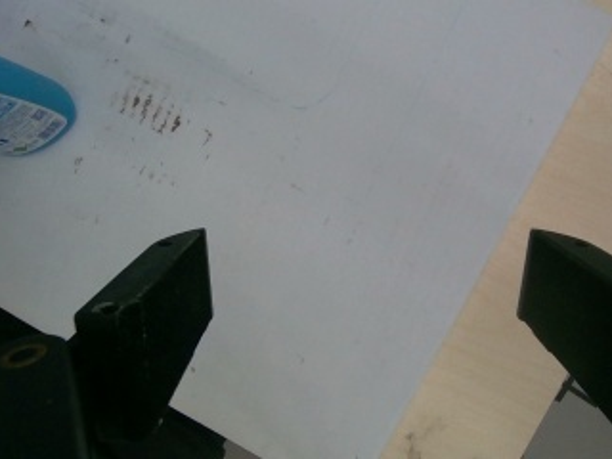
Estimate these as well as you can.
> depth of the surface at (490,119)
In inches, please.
14 in
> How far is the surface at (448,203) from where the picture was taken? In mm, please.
368 mm
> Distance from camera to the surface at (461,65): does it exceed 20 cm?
Yes
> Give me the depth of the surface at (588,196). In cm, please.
37 cm
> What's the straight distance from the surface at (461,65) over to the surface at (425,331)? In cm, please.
24 cm
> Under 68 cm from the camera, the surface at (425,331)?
Yes
